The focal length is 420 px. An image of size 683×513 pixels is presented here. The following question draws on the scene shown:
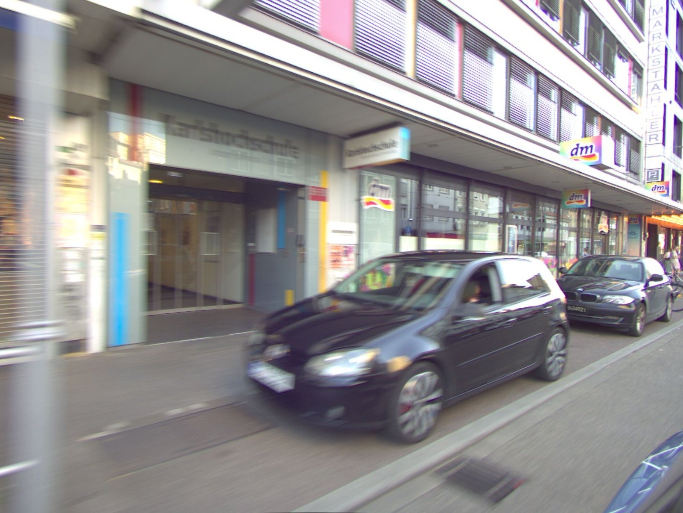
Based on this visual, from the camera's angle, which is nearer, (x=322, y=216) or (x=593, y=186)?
(x=322, y=216)

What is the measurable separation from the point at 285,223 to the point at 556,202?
11.5 metres

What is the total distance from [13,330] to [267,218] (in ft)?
15.1

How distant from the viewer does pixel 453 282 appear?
3962 mm

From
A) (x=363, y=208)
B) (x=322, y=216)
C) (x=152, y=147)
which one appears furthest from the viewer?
(x=363, y=208)

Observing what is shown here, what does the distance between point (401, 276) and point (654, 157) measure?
2433 centimetres

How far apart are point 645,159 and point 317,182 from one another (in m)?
22.6

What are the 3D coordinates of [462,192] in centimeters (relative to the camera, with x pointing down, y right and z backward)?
(-186, 364, -1307)

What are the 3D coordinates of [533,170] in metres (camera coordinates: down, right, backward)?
(-2.25, 5.22, -11.90)

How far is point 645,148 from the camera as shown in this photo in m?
22.8

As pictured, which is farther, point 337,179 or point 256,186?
point 256,186

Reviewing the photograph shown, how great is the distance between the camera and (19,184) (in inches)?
181

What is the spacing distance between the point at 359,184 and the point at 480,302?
442 centimetres

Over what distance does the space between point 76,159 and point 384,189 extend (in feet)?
18.9

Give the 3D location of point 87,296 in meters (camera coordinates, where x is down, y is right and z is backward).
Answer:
(0.49, -3.22, -5.19)

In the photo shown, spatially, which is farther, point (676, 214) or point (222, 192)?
point (676, 214)

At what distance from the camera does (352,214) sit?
330 inches

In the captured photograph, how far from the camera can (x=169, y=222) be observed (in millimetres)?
12271

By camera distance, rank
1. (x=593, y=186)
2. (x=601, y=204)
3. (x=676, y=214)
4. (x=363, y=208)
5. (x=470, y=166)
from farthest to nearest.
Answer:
(x=676, y=214), (x=601, y=204), (x=593, y=186), (x=470, y=166), (x=363, y=208)

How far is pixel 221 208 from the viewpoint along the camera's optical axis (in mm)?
8743

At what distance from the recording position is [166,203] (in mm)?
12445

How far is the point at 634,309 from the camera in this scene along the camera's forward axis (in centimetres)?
784

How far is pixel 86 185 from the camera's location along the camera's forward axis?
511 centimetres
